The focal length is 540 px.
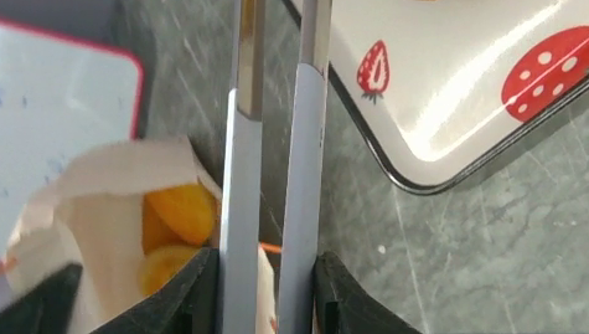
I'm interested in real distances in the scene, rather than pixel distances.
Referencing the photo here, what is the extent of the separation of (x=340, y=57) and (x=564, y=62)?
0.564ft

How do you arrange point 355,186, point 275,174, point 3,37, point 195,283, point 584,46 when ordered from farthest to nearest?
point 3,37 → point 275,174 → point 355,186 → point 584,46 → point 195,283

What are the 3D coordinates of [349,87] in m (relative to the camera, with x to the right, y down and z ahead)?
(0.042, -0.061, 0.421)

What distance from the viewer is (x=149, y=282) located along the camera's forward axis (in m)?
0.49

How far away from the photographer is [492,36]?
33.5 centimetres

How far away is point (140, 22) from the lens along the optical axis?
2.303 ft

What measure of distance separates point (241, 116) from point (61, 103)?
62.4cm

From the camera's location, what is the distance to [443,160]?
375 millimetres

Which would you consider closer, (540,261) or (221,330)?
(221,330)

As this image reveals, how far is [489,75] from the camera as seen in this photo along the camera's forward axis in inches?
13.41

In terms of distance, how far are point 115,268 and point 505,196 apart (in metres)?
0.32

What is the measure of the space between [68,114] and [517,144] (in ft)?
1.86

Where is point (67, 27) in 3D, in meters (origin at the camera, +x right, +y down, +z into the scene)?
(-0.321, -0.196, 0.765)

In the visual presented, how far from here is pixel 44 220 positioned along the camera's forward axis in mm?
422

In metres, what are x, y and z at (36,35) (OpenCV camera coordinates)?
(-0.304, -0.154, 0.636)

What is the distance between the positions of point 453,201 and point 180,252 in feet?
0.90

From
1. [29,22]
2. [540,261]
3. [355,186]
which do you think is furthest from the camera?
[29,22]

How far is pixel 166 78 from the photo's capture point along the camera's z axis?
0.67 meters

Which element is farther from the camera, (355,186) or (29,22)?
(29,22)

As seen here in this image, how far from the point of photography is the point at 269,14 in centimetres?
50.1

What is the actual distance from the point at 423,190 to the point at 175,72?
38.8 cm

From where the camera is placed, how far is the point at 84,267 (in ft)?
1.44

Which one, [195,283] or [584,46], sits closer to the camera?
[195,283]
